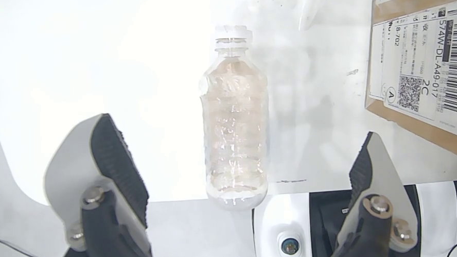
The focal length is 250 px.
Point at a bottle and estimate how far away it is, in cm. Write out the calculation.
Pixel: (233, 100)
Edge pixels: (234, 26), (234, 209)
Size in the image = 209 - 26 = 183 px
Physical size ≈ 17.9 cm
Distance = focal length × physical size / size in the image = 250 × 17.9 / 183 = 24.5 cm
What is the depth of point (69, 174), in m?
0.088
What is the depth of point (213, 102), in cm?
24.0
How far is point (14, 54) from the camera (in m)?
0.264
